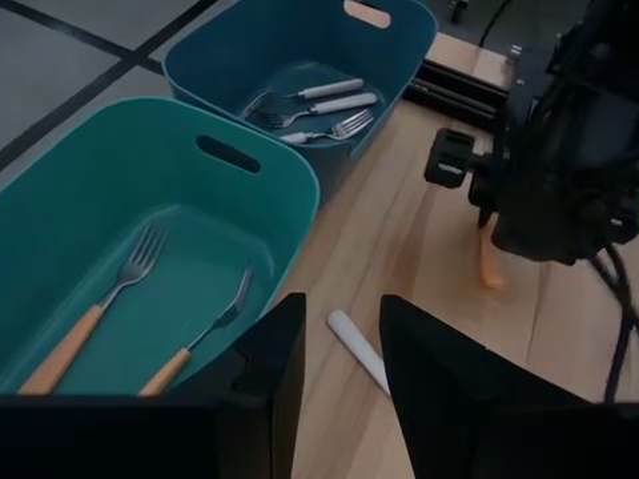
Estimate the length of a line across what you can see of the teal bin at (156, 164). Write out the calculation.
Physical size ≈ 16.8 cm
Opposite edges: (7, 186), (157, 369)
Apparent size = √((157 - 7)² + (369 - 186)²) = 237 px
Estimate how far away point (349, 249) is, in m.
0.425
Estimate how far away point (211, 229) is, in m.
0.412
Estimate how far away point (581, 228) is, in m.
0.261
